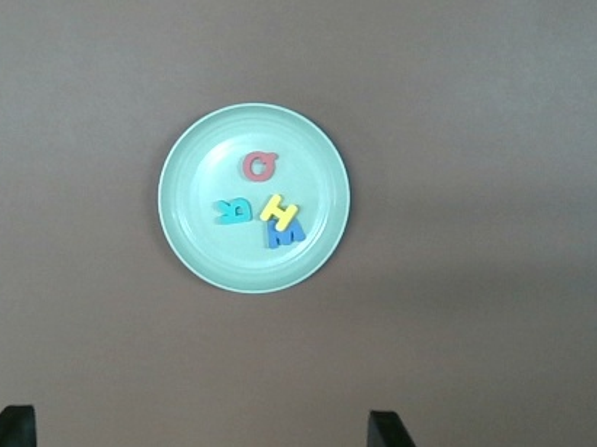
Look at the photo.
Input: Can you estimate how far the spot at (558, 203) is from the spot at (548, 28), in inches? Tell me briefly.
Output: Just about 7.2 inches.
Input: distance camera the spot at (558, 203)
Give it in inches. Tell me briefly.
Output: Roughly 25.0 inches from the viewpoint.
Input: Let me know the depth of the spot at (424, 187). Give it in inches. Tell me briefly.
Output: Close to 24.5 inches.
Input: What's the camera's distance to the spot at (591, 182), in inches? Tell me briefly.
Output: Around 25.0 inches.
